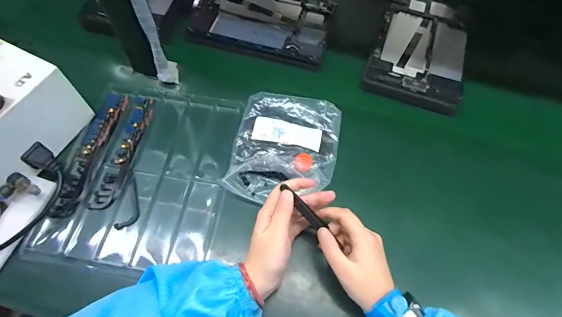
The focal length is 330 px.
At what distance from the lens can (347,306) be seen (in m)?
0.382

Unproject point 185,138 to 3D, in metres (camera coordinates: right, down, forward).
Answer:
(-0.138, -0.030, 0.478)

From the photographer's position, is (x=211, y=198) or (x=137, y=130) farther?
(x=137, y=130)

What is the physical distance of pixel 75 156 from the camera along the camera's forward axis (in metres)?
0.464

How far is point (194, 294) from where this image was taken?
1.028 feet

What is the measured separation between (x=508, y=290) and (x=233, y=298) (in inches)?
13.35

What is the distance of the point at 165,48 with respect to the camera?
0.556m

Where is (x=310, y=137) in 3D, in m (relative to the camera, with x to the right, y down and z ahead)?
(0.042, -0.031, 0.475)

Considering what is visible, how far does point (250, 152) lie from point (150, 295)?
22.0 cm

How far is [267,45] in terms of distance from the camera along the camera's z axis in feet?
1.834

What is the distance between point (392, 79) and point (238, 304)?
1.311 ft

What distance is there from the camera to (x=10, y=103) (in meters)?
0.382

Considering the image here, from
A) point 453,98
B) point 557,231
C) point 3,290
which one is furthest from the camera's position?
point 453,98

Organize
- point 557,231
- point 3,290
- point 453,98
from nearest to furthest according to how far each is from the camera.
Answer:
point 3,290
point 557,231
point 453,98

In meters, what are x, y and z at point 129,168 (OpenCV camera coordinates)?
(-0.209, 0.013, 0.456)

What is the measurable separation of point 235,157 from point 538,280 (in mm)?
415

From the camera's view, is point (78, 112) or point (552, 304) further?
point (78, 112)

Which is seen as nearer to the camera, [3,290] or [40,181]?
[3,290]

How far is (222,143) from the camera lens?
473mm

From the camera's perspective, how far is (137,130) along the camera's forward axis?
487 millimetres

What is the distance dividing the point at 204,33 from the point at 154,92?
0.455 feet

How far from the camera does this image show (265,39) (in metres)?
0.567

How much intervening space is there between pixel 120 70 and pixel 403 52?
0.470m
